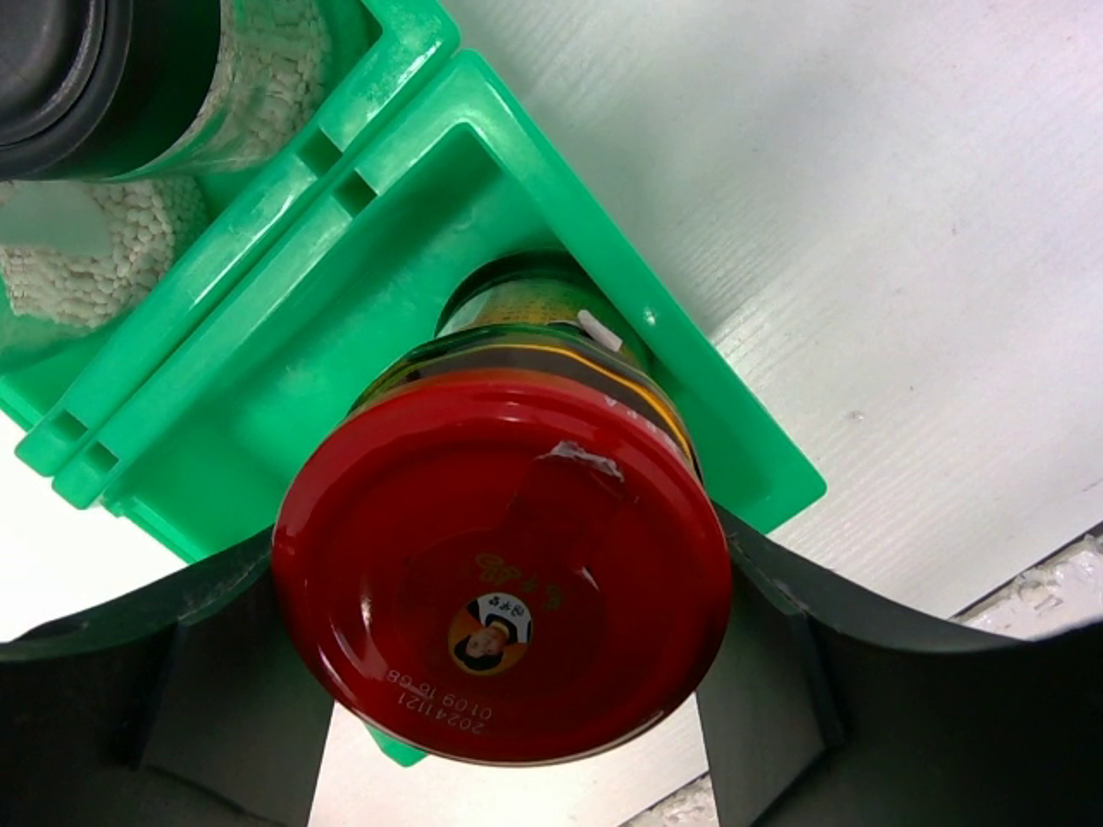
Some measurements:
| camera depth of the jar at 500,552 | 0.09 m |
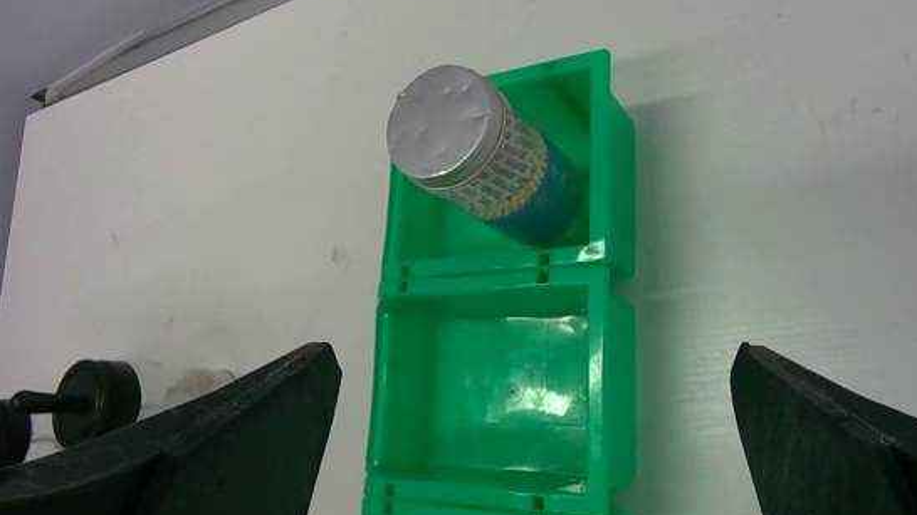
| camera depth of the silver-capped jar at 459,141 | 0.29 m |
